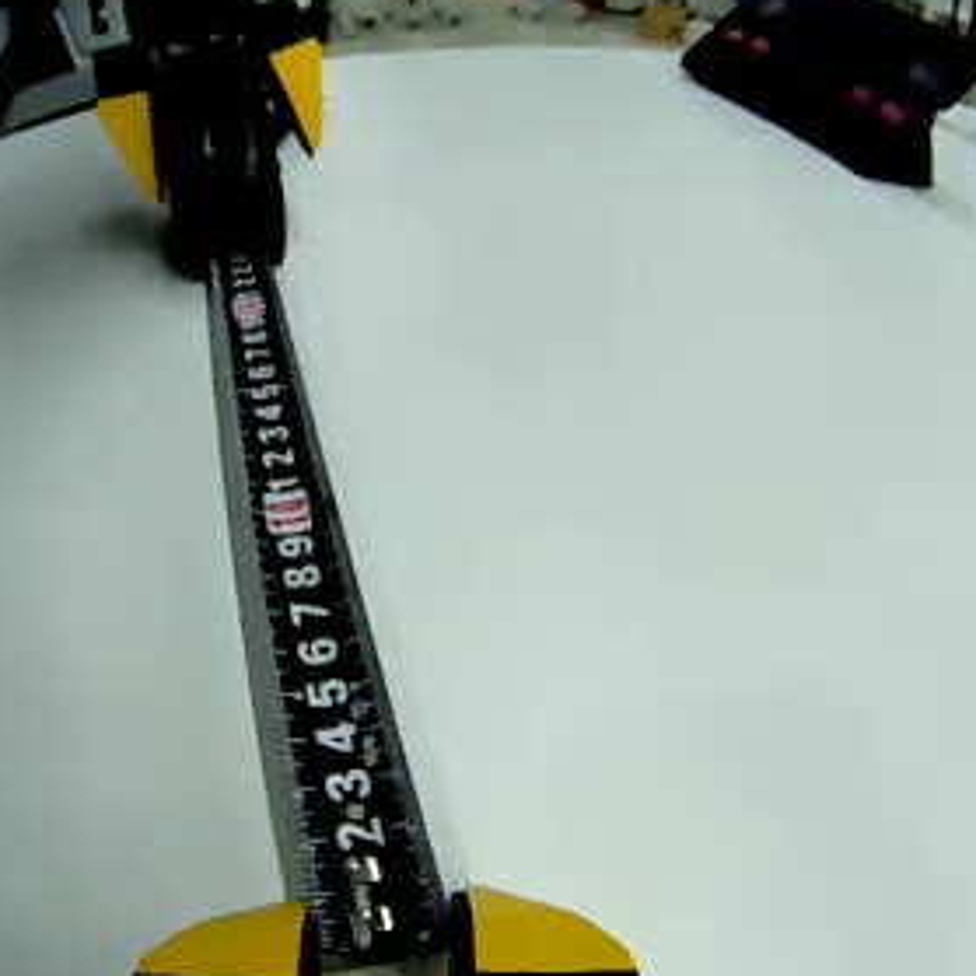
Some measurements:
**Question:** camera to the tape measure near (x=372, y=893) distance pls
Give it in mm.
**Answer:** Around 118 mm.

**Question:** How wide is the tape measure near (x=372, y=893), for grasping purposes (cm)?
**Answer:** Something like 2.5 cm.

